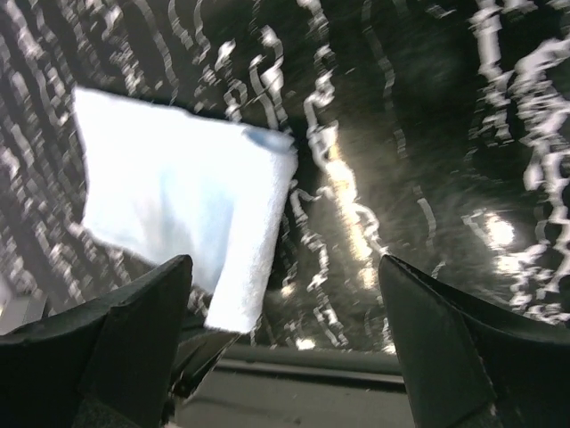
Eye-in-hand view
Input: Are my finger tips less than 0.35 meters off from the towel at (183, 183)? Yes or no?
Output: yes
